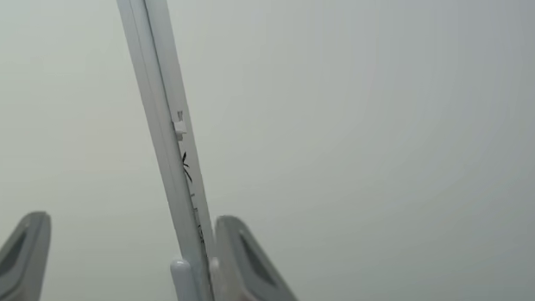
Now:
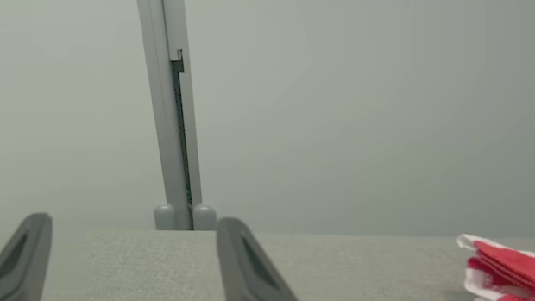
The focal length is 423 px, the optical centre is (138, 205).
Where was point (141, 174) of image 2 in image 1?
[153, 230]
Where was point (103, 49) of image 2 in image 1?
[106, 114]
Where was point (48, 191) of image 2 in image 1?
[66, 247]
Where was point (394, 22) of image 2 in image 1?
[398, 74]
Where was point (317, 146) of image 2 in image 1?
[328, 199]
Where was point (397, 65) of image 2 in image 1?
[406, 117]
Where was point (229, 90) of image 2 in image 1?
[233, 147]
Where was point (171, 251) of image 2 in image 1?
out of view
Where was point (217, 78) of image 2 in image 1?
[219, 136]
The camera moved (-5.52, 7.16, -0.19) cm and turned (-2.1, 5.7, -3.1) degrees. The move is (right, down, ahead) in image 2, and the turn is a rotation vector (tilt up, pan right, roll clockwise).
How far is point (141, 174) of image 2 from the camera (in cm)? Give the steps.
Same point in image 1: (153, 230)
Lens distortion: small
Without the rotation = (153, 230) rotated by (2.1, -5.7, 3.1) degrees = (110, 214)
Disparity in y = 214 - 174 = 40 px
Pixels from centre = 214 - 205 = 9 px
Depth = (focal length * move down - pixels from centre * move ahead) / disparity = (423 * 7.16 - 9 * (-0.19)) / 40 = (3028.68 - (-1.71)) / 40 = 3030.39 / 40 = 75.8 cm
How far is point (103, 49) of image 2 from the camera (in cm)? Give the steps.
Same point in image 1: (106, 114)
Lens distortion: small
Without the rotation = (106, 114) rotated by (2.1, -5.7, 3.1) degrees = (68, 94)
Disparity in y = 94 - 49 = 45 px
Pixels from centre = 94 - 205 = -111 px
Depth = (focal length * move down - pixels from centre * move ahead) / disparity = (423 * 7.16 - (-111) * (-0.19)) / 45 = (3028.68 - 21.09) / 45 = 3007.59 / 45 = 66.8 cm
